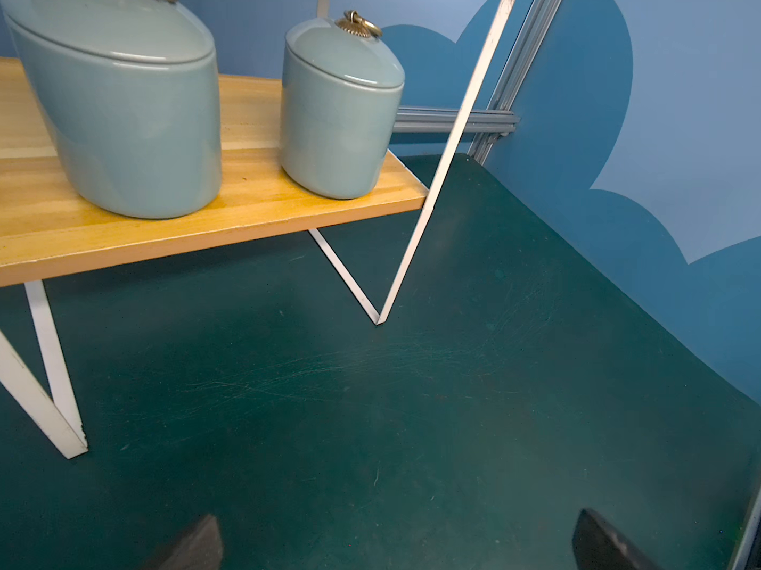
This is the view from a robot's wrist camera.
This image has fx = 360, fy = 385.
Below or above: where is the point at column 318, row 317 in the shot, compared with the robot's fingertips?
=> above
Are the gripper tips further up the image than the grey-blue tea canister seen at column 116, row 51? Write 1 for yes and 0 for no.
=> 0
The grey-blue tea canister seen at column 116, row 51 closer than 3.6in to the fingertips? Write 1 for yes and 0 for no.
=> 0
